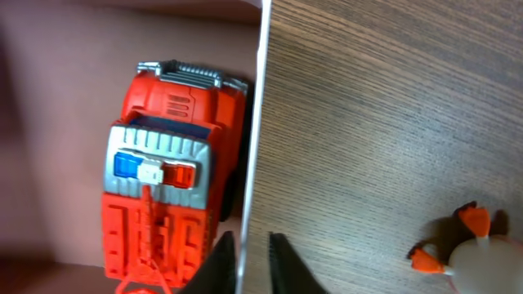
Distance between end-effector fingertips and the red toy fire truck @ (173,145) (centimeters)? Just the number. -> 4.8
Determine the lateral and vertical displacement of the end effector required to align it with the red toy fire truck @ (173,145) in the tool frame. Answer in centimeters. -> 3.3 to the left, 2.9 up
